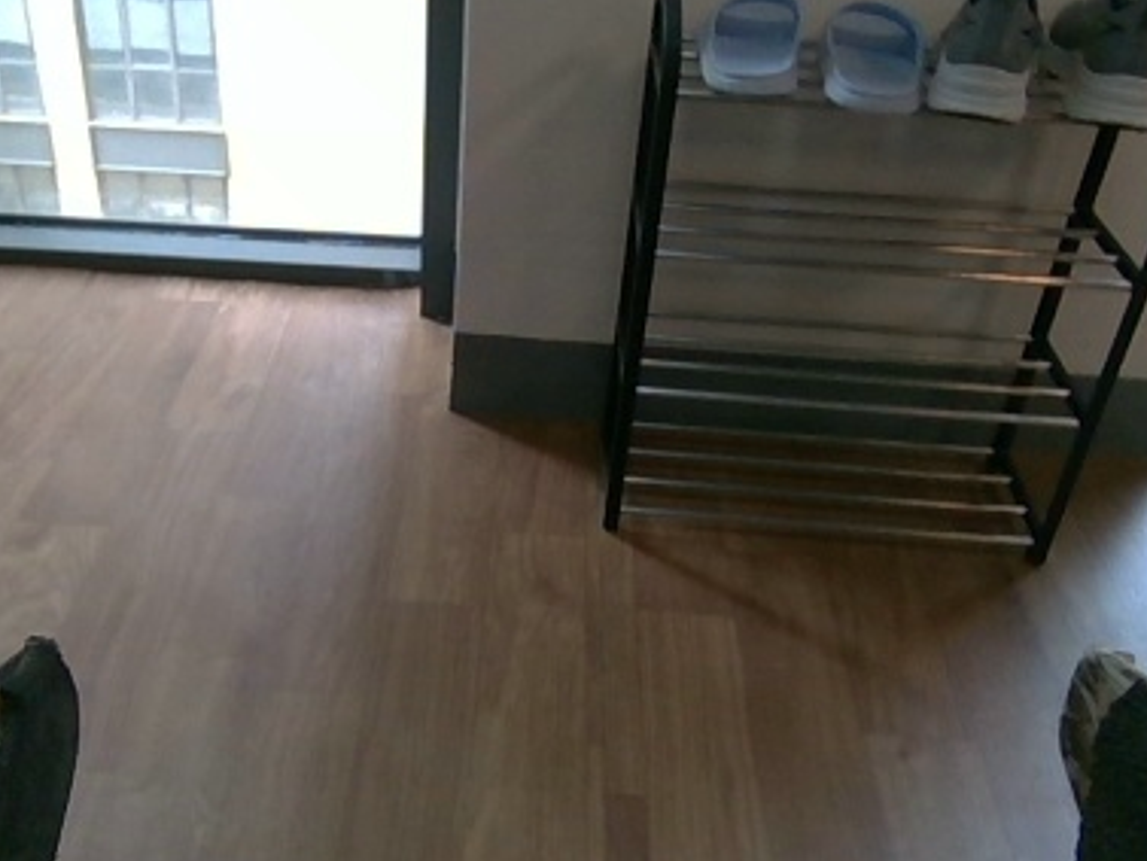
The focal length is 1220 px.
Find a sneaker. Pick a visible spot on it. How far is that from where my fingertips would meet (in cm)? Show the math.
Where the fingertips would meet: pixel (555, 683), depth: about 10.2 cm
Sneaker: pixel (987, 47), depth: about 105.9 cm
Forward = object depth - fingertip depth = 105.9 - 10.2 = 95.7 cm
Right of the fingertips: about 46.3 cm
Down from the fingertips: about -35.5 cm
Distance = sqrt(forward^2 + right^2 + down^2) = sqrt(95.7^2 + 46.3^2 + (-35.5)^2) = 112.1 cm
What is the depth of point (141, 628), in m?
1.128
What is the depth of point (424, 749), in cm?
100.1
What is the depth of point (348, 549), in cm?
122.4
